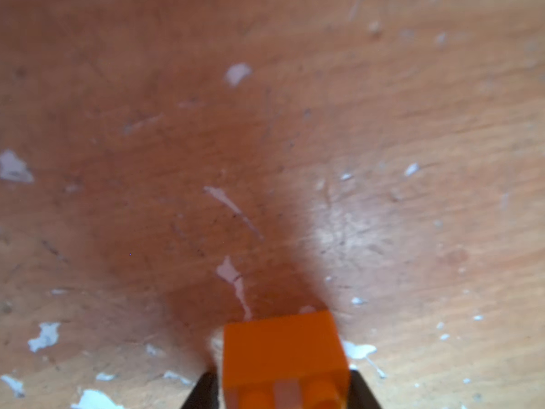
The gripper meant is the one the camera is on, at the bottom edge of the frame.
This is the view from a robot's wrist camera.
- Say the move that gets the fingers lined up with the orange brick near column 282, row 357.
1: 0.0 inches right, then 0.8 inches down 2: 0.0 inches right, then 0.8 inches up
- 2
